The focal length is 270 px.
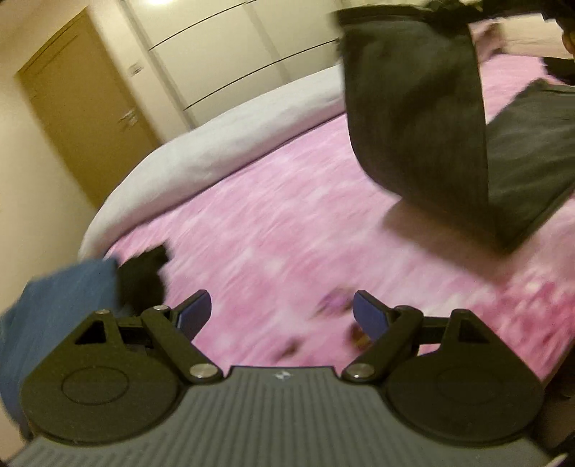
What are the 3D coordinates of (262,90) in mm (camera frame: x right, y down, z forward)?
(-168, -1197, 2093)

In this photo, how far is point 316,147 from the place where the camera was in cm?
69.1

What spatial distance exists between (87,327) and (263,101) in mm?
1069

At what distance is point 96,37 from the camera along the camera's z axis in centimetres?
136.3

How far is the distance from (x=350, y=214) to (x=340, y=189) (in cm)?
9.0

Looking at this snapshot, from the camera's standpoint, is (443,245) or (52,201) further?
(52,201)

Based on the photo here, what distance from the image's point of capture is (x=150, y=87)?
177.4 centimetres

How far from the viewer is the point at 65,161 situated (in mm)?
1741

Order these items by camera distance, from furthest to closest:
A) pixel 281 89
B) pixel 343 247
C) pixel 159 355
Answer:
pixel 281 89
pixel 343 247
pixel 159 355

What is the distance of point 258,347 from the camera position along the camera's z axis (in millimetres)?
278

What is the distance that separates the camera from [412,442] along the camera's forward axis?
0.118 feet

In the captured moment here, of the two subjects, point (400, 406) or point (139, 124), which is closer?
point (400, 406)

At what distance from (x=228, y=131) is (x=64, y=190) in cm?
182.3

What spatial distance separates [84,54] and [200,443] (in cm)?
256.7

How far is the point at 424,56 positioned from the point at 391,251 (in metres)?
0.225

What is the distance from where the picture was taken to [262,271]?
39.0cm

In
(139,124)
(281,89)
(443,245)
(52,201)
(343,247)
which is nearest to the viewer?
(443,245)

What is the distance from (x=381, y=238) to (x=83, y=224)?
2.281 meters

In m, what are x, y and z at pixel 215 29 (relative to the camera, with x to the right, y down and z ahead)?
(-0.547, -1.649, 1.717)

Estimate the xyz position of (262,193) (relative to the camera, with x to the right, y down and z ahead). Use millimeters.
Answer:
(-46, -83, 609)

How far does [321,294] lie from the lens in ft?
1.009

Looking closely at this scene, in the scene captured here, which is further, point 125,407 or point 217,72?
point 217,72

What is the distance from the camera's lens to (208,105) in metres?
2.011
